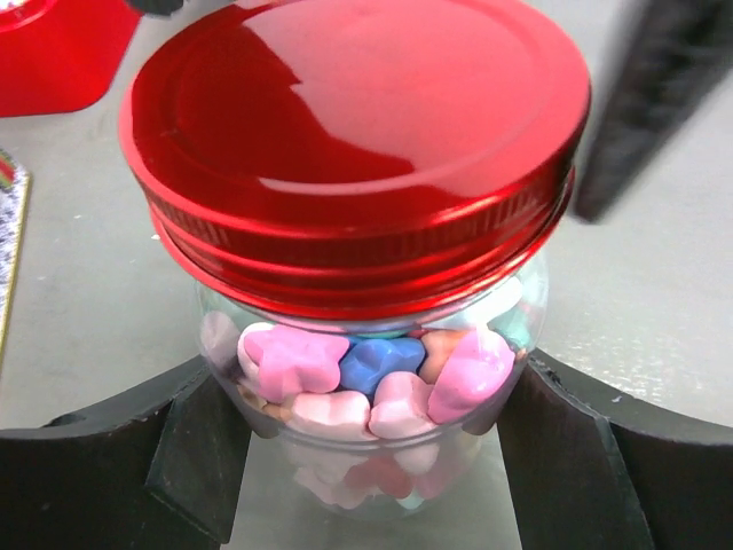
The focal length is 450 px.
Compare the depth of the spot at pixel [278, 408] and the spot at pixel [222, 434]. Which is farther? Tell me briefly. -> The spot at pixel [222, 434] is farther.
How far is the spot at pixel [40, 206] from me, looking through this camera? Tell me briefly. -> The camera is 9.4 inches from the spot at pixel [40, 206].
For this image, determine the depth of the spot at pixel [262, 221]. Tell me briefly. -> Maybe 2.0 inches.
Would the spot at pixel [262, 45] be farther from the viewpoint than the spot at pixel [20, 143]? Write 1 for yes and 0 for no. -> 0
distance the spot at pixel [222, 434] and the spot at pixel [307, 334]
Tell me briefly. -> Somewhere around 1.9 inches.
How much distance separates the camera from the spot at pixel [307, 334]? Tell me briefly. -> Estimated at 2.9 inches.
